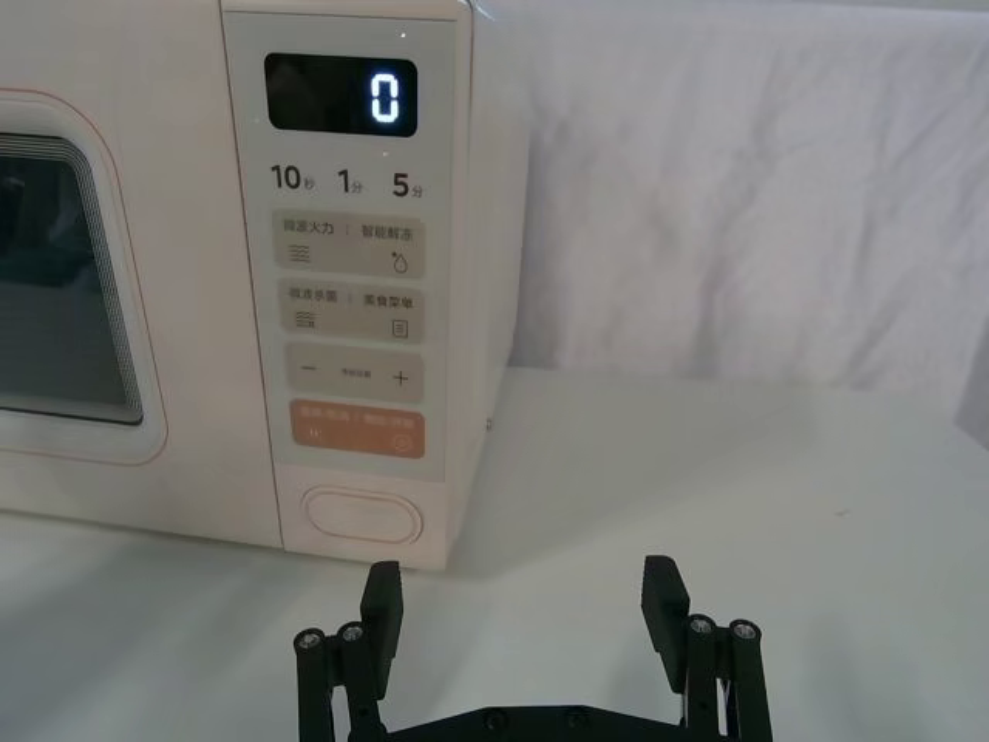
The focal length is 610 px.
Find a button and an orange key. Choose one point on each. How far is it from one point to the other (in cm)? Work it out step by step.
Button: at (359, 515), depth ≈ 28.0 cm
Orange key: at (359, 428), depth ≈ 25.9 cm
Offset in the image plane ≈ 4.2 cm
Depth offset = 28.0 - 25.9 = 2.1 cm
Straight-line distance = √(offset in the image plane² + depth offset²) = √(4.2² + 2.1²) = 4.7 cm
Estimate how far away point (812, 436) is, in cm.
45.7
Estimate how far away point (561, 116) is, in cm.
52.5
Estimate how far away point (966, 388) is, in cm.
59.2
